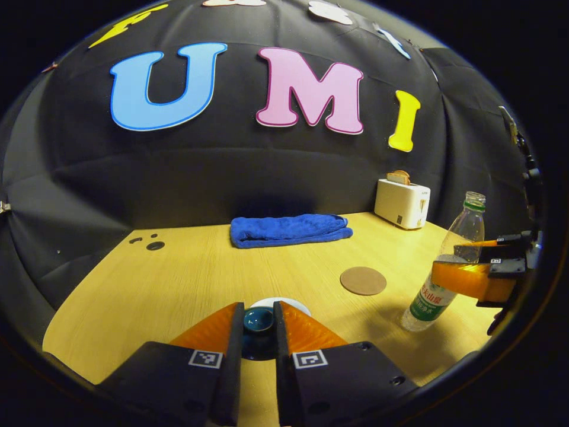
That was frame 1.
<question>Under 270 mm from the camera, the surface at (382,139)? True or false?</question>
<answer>false</answer>
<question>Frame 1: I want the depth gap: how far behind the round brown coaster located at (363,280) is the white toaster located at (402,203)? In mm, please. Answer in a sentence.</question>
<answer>The white toaster located at (402,203) is farther by 234 mm.</answer>
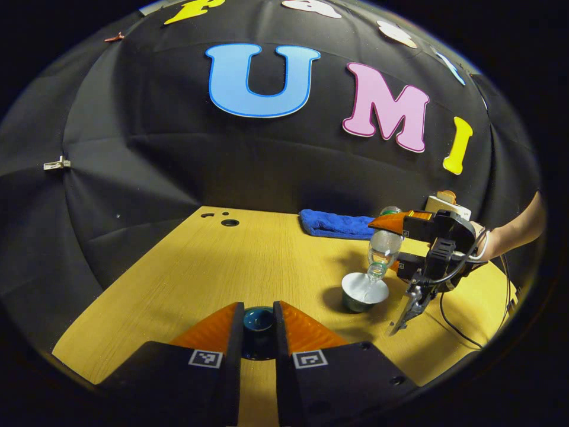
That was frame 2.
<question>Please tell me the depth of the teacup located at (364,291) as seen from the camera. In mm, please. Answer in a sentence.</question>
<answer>The depth is 252 mm.</answer>
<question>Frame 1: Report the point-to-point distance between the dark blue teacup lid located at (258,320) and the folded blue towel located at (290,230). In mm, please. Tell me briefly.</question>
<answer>437 mm or so.</answer>
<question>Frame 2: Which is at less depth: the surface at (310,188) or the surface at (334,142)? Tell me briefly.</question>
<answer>Should be the surface at (334,142).</answer>
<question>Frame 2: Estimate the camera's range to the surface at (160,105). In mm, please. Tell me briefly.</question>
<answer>About 386 mm.</answer>
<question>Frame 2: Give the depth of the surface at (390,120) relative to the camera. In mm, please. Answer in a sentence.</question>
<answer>I'd say 480 mm.</answer>
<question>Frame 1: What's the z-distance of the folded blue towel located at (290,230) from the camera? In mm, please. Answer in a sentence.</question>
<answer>That's 550 mm.</answer>
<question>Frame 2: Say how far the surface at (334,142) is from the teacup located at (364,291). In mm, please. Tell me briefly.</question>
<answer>Roughly 470 mm.</answer>
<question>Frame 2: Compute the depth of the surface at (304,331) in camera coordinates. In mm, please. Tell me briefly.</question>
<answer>93 mm.</answer>
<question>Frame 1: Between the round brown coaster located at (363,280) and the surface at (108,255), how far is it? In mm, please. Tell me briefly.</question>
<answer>Roughly 642 mm in a straight line.</answer>
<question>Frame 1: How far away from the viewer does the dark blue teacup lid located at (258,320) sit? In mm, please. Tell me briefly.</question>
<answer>Maybe 116 mm.</answer>
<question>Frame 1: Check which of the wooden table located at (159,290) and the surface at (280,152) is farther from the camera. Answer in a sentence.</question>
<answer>The farther one is the surface at (280,152).</answer>
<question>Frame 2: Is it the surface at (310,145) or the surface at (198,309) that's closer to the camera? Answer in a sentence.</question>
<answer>The surface at (198,309) is closest.</answer>
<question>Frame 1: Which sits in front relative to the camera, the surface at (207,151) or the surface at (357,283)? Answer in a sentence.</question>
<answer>The surface at (357,283) is nearer.</answer>
